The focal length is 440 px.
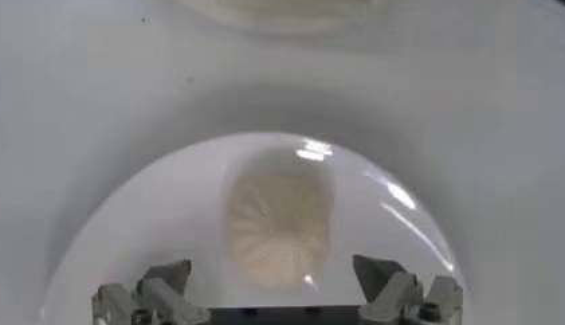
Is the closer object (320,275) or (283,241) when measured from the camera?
(283,241)

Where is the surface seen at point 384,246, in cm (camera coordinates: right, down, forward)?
(7.9, 6.6, 34.8)

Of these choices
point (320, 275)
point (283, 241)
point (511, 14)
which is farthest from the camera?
point (511, 14)

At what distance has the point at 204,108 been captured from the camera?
348 millimetres

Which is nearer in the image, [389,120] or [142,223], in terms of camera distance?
[142,223]

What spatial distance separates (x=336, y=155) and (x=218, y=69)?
4.57 inches

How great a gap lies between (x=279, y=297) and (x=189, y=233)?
85 mm

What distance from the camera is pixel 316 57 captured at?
36.9cm

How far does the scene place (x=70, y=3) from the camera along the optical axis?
33.8 cm

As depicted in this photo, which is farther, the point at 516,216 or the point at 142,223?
the point at 516,216

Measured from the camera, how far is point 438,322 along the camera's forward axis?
0.154 metres

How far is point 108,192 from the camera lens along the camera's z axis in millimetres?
326

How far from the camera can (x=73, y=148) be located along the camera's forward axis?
0.326m

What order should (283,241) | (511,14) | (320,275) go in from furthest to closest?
(511,14) → (320,275) → (283,241)

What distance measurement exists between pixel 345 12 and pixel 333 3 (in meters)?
0.014

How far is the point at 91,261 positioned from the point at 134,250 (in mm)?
30

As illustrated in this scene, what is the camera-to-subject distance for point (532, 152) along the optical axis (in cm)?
39.4

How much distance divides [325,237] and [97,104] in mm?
201

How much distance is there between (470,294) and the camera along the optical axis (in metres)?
0.363

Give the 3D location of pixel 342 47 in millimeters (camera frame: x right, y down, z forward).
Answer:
(50, -96, 374)

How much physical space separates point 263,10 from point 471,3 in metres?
0.188

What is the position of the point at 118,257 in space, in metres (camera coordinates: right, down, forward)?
(-0.117, 0.067, 0.307)

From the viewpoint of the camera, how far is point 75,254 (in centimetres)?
29.4
